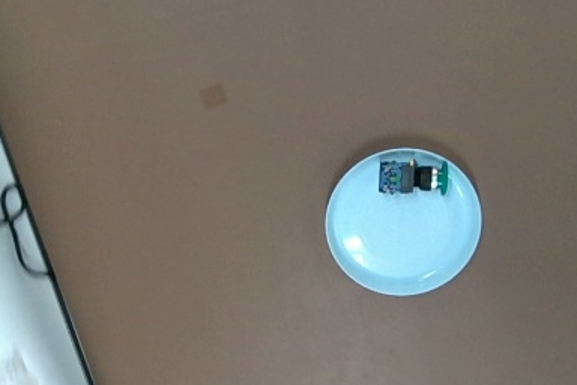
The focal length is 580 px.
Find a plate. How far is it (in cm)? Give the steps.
Position in the image: (400, 245)
Opposite edges: (326, 221), (480, 221)
Span in the image = 480 − 326 = 154 px
Actual span ≈ 18.1 cm
Depth = focal length × actual span / span in the image = 580 × 18.1 / 154 = 68.2 cm
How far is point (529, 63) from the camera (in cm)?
63.9
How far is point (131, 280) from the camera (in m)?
0.789
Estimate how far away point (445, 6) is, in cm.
63.3
